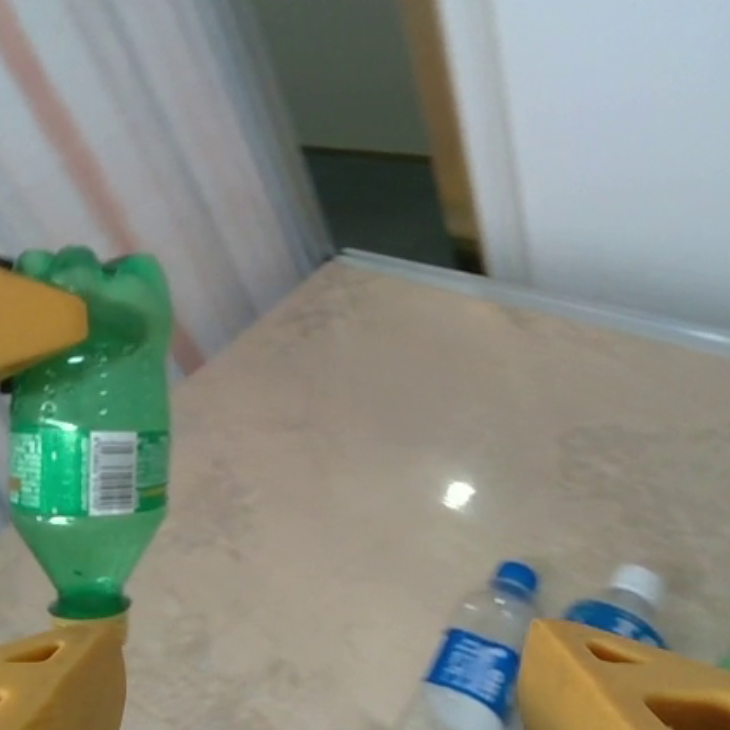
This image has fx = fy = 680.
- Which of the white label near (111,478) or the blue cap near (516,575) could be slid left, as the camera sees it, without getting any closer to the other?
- the white label
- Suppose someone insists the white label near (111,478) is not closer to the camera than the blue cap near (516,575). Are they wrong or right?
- wrong
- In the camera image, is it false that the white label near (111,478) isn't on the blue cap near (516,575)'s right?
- no
